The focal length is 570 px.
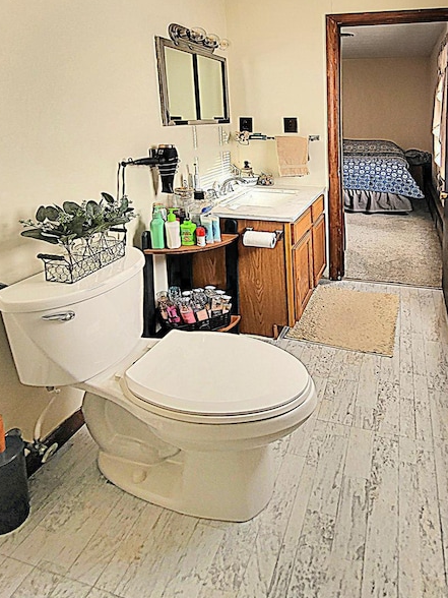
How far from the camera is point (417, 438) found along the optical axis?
2269mm

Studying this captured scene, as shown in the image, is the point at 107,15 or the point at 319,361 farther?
the point at 319,361

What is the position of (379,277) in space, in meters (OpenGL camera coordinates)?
(1.24, 0.17, -4.49)

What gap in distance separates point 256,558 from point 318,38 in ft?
11.2

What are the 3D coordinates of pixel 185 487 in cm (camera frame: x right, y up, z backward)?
(-13, -64, -191)

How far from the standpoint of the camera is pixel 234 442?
1.68 meters

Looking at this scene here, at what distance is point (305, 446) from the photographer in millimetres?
2266

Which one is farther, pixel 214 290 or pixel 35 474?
pixel 214 290

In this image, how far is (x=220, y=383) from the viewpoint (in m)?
1.78

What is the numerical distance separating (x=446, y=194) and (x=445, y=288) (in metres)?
0.64

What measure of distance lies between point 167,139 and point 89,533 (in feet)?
6.77

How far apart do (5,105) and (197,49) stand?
70.0 inches

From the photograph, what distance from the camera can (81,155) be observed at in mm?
2407

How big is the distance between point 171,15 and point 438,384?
236 cm

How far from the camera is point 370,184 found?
22.8 feet

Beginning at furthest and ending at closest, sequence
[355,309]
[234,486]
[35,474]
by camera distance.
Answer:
1. [355,309]
2. [35,474]
3. [234,486]

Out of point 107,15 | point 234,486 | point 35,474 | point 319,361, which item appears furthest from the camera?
point 319,361

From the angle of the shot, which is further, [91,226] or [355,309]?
[355,309]

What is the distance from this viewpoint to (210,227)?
3.09 meters

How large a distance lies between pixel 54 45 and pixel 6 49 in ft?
0.91

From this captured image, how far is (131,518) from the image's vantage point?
6.28ft

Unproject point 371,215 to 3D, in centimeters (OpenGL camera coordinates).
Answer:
(179, 101, -692)

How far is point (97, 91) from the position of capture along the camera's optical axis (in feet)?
8.23
